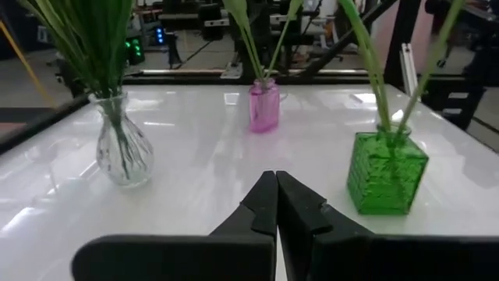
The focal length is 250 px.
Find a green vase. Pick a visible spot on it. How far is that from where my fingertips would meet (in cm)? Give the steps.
Where the fingertips would meet: pixel (274, 187), depth: about 11.0 cm
Green vase: pixel (388, 160), depth: about 23.1 cm
Forward = object depth - fingertip depth = 23.1 - 11.0 = 12.1 cm
Right of the fingertips: about 11.6 cm
Down from the fingertips: about -0.3 cm
Total distance = sqrt(forward^2 + right^2 + down^2) = sqrt(12.1^2 + 11.6^2 + (-0.3)^2) = 16.8 cm
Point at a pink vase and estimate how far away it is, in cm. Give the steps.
Location: (263, 97)
Edges: (264, 88), (264, 132)
Size in pixels = 132 - 88 = 44 px
Physical size: about 7.4 cm
Distance from the camera = focal length * physical size / size in pixels = 250 * 7.4 / 44 = 42.0 cm
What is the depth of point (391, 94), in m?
0.59
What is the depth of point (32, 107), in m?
2.84
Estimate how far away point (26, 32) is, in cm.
397.4
